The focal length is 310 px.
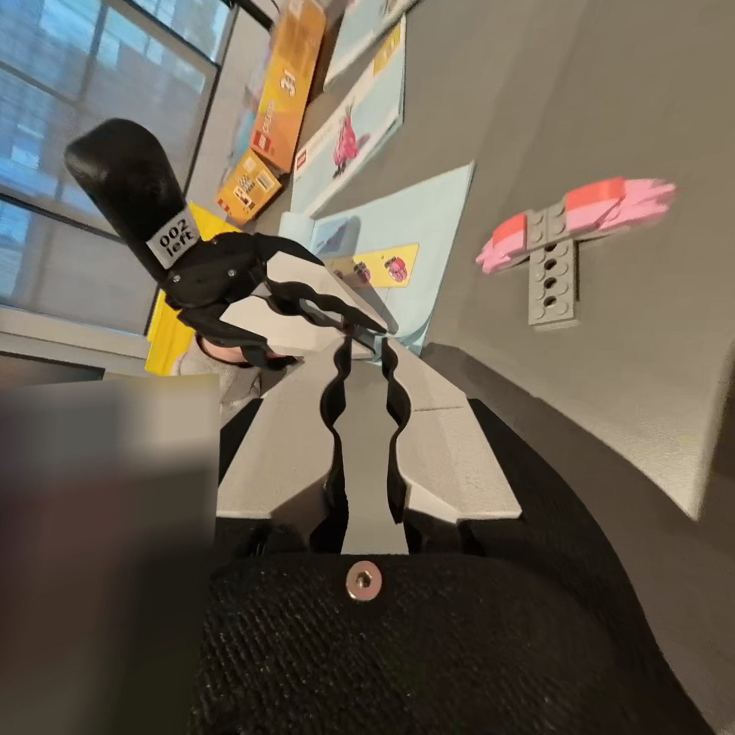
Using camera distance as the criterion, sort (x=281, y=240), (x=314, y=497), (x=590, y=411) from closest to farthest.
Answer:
(x=314, y=497) → (x=590, y=411) → (x=281, y=240)

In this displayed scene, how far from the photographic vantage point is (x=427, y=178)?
8.07 inches

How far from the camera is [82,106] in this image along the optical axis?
213.8 cm

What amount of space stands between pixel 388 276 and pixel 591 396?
0.145 metres

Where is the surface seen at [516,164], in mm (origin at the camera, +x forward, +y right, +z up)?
(153, 74, 101)

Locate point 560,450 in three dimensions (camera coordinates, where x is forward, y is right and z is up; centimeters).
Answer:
(11.3, 7.1, -3.0)

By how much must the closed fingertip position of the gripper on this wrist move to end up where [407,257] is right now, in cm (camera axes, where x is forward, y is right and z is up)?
(5.0, 2.7, 5.9)

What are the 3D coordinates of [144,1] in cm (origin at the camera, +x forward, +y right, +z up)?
(216.3, -156.7, 256.8)

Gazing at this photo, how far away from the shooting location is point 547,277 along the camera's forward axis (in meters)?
0.123

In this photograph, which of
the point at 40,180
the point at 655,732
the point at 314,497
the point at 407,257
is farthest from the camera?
the point at 40,180

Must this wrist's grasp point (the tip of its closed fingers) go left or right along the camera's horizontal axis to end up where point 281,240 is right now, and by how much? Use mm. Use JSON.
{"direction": "left", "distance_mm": 62}

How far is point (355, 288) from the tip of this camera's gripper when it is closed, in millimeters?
103

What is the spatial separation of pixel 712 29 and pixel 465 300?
11.7cm

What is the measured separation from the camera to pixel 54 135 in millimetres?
2107

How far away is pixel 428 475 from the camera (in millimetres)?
72

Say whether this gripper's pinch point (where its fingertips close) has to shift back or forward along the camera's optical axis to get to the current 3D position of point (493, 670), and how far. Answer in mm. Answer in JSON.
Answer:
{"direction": "back", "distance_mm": 112}

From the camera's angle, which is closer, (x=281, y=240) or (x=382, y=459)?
(x=382, y=459)

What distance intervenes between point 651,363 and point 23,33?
357.5cm

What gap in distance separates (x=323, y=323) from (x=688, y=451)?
205 mm

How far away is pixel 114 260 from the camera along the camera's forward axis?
243.1 cm

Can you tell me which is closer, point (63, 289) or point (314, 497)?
point (314, 497)

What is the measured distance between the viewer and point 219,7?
7.744 ft

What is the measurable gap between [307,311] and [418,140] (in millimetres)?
146

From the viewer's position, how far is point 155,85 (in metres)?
2.304

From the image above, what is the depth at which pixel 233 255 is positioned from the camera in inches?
8.63

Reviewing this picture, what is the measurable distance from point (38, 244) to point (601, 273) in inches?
130.20

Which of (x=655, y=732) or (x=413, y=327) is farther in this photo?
(x=413, y=327)
